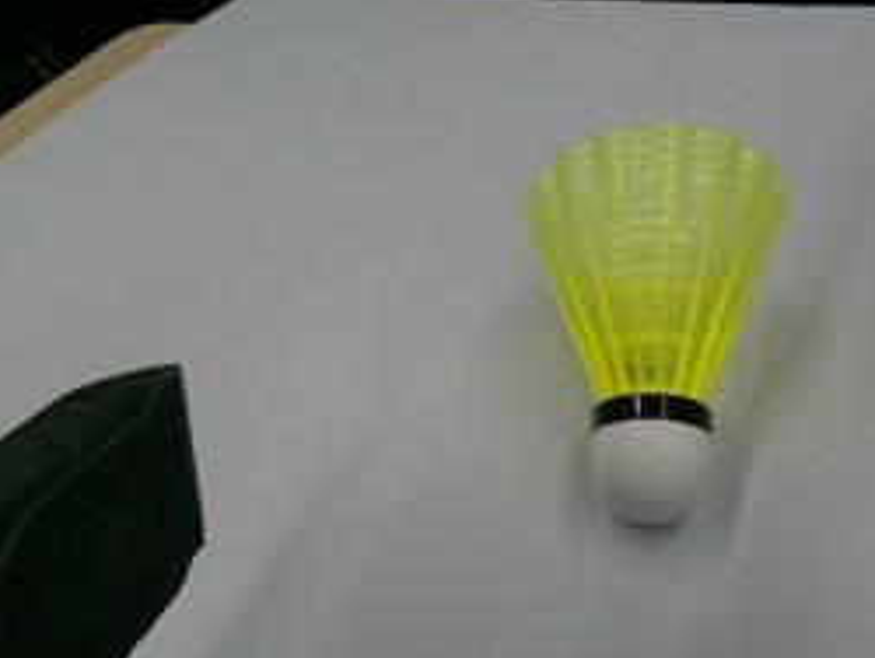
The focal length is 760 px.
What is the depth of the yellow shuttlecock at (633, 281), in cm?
16.4
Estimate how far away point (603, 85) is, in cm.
29.6
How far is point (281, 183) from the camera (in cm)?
28.3
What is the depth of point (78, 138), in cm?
32.8
